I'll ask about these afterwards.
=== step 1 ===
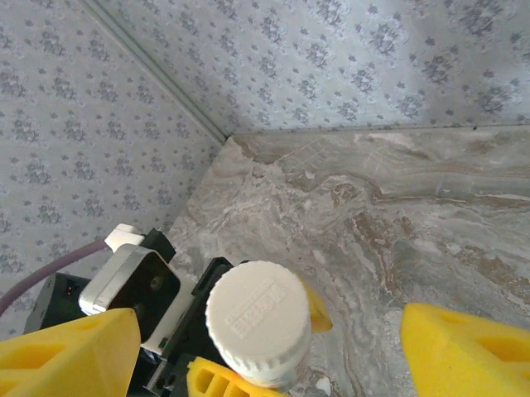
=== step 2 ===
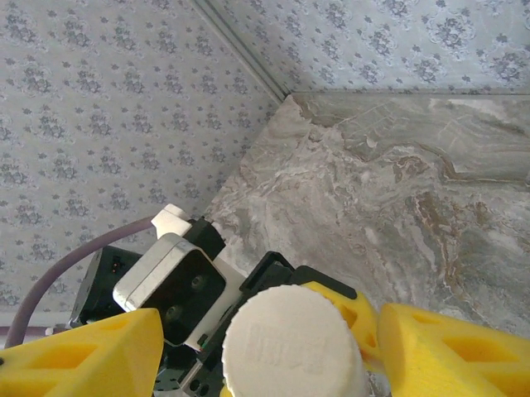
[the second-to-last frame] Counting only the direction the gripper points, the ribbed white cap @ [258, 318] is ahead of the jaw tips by 2.6 centimetres.
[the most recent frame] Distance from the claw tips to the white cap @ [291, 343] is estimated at 2.0 centimetres.
